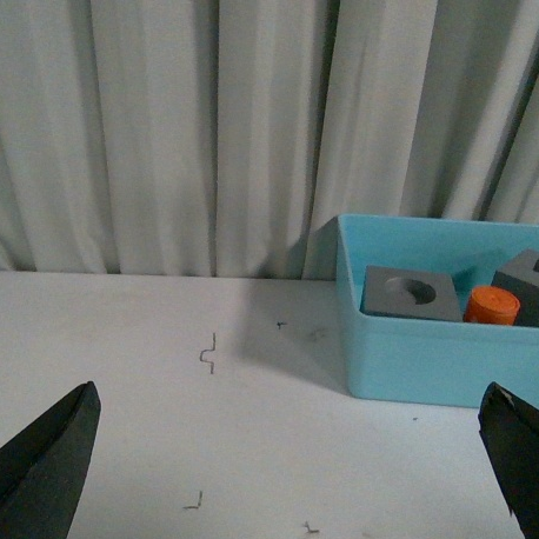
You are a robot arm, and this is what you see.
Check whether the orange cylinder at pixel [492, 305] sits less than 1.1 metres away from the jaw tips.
Yes
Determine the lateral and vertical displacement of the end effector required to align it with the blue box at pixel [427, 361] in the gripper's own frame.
Right: 16.6 centimetres; down: 20.3 centimetres
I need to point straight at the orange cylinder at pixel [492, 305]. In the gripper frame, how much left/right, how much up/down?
Right: 24.5 centimetres; down: 17.6 centimetres
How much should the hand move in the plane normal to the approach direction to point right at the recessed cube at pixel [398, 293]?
Right: 15.9 centimetres; down: 17.8 centimetres
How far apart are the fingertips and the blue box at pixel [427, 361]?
37.0 centimetres
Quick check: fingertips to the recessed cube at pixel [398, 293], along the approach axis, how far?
34.3 centimetres
